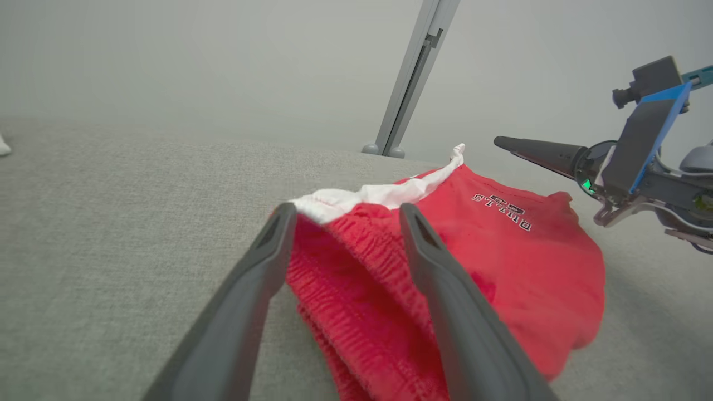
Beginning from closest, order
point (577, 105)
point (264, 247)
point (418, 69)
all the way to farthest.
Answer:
point (264, 247), point (418, 69), point (577, 105)

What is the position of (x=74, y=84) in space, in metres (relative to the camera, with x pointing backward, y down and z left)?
(-0.461, -0.198, 0.505)

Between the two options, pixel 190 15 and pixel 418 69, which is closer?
pixel 190 15

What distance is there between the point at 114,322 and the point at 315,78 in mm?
491

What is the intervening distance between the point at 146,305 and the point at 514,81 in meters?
0.711

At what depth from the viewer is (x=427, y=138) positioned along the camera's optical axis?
0.651m

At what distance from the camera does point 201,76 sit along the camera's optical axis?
488 mm

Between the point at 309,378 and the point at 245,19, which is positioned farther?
the point at 245,19

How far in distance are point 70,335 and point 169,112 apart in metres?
0.519

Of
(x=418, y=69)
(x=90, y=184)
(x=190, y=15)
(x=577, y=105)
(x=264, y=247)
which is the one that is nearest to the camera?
(x=264, y=247)

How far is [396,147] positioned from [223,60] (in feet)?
1.310

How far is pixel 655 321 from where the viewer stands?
224 mm

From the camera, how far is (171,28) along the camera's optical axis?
17.08 inches

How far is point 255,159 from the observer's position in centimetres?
26.5

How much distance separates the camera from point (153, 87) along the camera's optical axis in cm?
48.6

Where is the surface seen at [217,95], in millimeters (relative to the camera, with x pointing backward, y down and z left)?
(-514, -189, 263)

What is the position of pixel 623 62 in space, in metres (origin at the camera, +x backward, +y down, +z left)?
(-0.590, -0.304, -0.614)

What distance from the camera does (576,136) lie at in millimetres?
709

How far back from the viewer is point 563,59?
0.569 meters

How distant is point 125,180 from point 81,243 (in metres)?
0.062

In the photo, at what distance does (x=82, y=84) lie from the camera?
46.2 centimetres

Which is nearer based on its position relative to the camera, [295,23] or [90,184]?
[90,184]

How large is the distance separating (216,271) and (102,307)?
52mm
